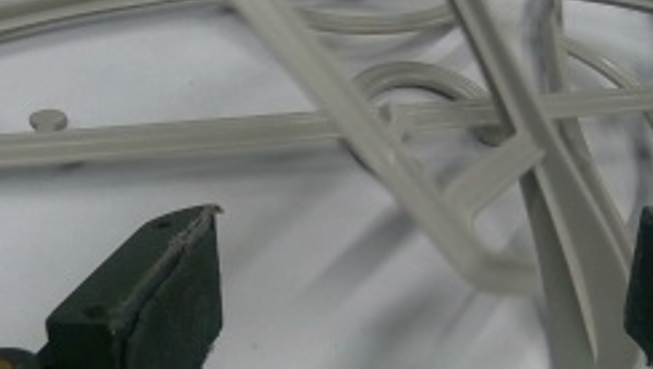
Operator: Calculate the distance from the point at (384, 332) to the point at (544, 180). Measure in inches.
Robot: 2.6
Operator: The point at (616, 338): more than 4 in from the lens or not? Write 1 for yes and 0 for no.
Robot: 1
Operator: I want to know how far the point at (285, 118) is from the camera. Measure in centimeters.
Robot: 20.7
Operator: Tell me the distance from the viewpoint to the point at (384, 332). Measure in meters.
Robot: 0.171
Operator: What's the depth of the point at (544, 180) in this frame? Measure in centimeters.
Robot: 16.7
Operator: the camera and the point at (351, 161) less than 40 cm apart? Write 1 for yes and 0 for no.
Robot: 1
